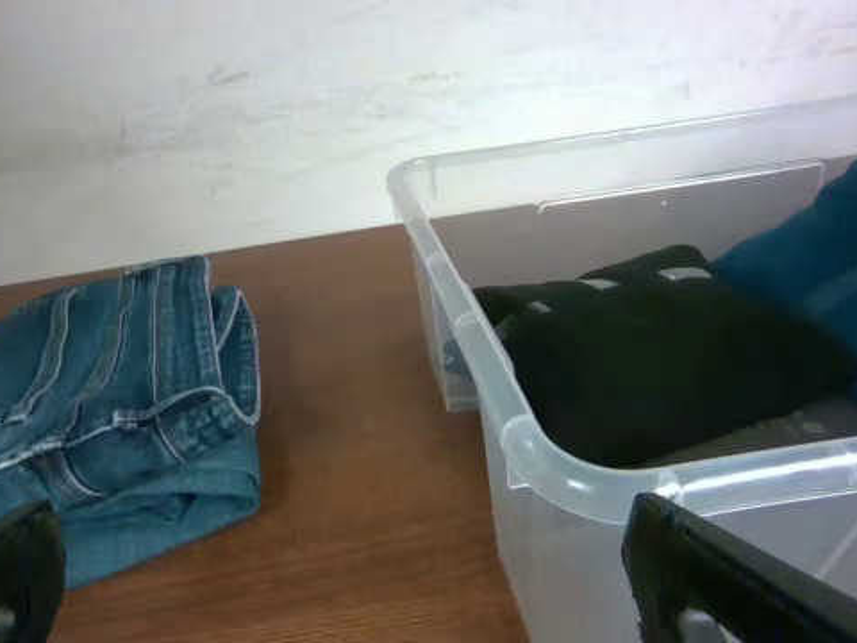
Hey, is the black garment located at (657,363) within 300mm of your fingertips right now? yes
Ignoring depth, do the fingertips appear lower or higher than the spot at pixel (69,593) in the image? higher
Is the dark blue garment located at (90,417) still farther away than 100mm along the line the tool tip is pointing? yes
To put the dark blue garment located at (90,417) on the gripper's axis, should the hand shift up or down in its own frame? down
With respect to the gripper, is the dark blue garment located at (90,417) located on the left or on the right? left
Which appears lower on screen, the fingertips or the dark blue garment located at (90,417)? the fingertips
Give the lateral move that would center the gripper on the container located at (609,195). right by 165mm
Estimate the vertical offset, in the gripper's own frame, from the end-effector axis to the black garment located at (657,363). down by 74mm
